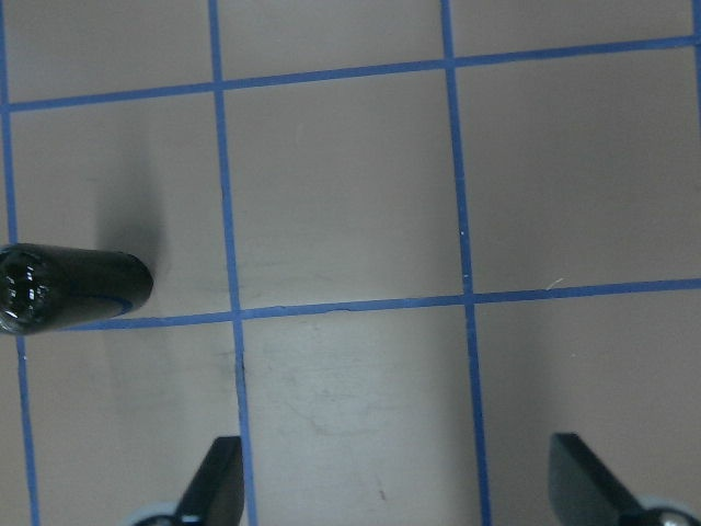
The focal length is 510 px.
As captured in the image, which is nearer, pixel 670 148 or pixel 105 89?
pixel 670 148

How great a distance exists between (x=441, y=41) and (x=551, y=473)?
18.57 inches

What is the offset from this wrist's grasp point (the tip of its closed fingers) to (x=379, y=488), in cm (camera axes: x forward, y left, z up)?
(36.0, -1.4, -17.1)

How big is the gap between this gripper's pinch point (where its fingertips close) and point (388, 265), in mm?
366

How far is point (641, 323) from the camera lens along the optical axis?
0.503 m

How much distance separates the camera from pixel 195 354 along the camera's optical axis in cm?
53.5

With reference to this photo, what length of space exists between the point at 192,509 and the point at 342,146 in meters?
0.450

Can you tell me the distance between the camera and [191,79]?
535 millimetres

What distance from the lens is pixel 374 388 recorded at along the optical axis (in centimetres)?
52.1

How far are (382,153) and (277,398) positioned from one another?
0.902 ft

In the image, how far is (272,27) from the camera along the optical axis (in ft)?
1.736

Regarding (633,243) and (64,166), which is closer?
(633,243)

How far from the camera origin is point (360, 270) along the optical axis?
20.58 inches

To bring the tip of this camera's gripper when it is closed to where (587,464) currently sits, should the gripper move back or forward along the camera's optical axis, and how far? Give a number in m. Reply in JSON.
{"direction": "back", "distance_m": 0.035}

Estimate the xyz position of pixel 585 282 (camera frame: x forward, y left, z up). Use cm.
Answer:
(50.7, -23.1, -1.7)

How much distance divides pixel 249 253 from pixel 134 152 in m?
0.164

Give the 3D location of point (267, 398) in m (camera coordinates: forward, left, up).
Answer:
(0.529, 0.089, -0.139)

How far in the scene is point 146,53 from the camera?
1.767 feet

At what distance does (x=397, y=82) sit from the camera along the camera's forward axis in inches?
20.49

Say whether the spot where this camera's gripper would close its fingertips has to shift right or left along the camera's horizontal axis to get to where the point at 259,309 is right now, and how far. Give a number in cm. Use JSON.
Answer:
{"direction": "left", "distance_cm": 11.1}

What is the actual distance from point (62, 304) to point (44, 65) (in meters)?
0.304

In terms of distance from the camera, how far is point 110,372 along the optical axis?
0.542 meters

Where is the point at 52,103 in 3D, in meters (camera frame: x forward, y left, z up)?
(0.546, 0.325, 0.174)

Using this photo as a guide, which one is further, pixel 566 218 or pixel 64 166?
pixel 64 166

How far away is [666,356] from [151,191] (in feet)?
1.808
